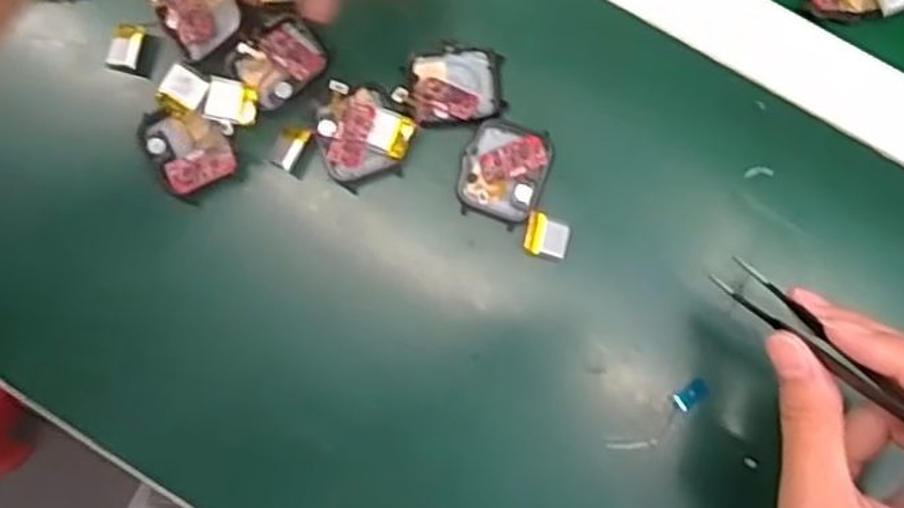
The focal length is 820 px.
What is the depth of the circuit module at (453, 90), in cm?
38.6
